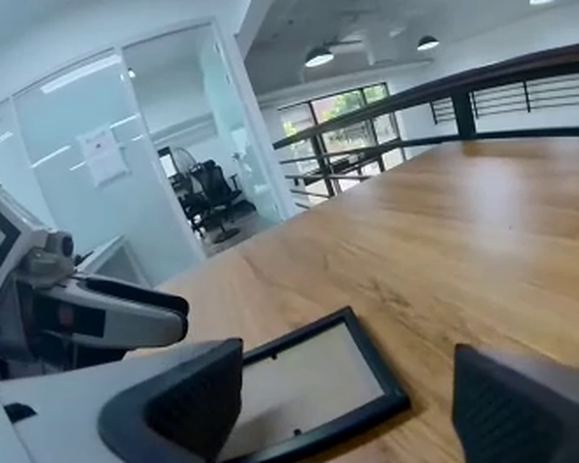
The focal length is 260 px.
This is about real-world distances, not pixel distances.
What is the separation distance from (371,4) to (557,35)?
3.582m

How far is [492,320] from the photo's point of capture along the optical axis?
165 mm

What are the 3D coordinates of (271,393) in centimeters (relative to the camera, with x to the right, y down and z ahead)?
(-1.8, 12.9, 19.6)

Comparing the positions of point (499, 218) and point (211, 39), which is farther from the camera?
point (211, 39)

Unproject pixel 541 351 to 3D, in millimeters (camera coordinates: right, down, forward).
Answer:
(164, 86, 121)

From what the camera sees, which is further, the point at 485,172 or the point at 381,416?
the point at 485,172

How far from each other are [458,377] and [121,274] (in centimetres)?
277.3

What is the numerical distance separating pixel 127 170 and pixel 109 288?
96.21 inches

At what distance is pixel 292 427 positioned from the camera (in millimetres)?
161

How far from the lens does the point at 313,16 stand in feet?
12.839

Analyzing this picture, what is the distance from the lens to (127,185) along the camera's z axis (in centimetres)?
223.8

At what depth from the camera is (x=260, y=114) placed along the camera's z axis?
8.121 feet

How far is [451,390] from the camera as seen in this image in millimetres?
139

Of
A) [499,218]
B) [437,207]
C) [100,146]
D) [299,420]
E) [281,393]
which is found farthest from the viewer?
[100,146]

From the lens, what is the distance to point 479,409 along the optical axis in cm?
5.7

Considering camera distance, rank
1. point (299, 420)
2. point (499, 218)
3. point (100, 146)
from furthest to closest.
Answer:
1. point (100, 146)
2. point (499, 218)
3. point (299, 420)

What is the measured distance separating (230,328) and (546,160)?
60.5 centimetres

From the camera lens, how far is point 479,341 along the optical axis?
0.514 ft

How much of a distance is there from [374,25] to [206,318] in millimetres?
5949

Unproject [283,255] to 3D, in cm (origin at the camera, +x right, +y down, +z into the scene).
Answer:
(-1.1, 4.0, 44.9)

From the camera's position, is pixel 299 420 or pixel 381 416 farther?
pixel 299 420

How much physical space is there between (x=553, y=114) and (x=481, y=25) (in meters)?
2.320

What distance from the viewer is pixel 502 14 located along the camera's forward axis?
9.753ft
